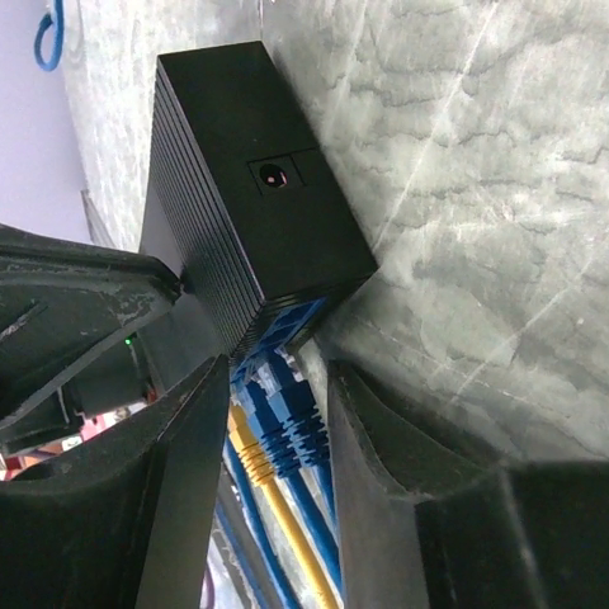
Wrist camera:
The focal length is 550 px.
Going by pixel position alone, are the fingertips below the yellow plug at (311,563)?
no
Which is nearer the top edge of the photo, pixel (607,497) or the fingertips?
the fingertips
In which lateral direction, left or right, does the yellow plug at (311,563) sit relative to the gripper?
right
